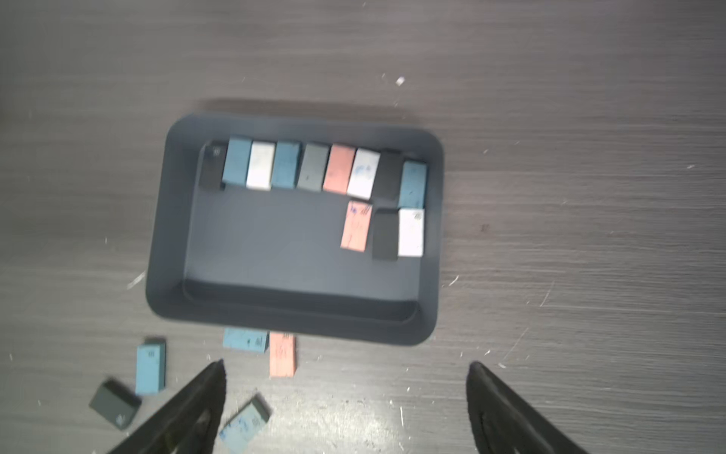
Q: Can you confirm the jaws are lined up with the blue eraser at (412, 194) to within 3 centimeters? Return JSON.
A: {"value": false}
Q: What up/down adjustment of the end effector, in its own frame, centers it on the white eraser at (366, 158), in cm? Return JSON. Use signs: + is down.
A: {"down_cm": -3.0}
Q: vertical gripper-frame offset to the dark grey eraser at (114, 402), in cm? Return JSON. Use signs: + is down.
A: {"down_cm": 17.9}
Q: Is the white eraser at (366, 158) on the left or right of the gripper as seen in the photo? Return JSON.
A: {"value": "right"}
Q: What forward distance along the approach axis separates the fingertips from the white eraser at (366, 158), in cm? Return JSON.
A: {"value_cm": 20.5}
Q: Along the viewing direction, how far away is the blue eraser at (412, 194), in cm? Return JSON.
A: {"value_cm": 26.1}
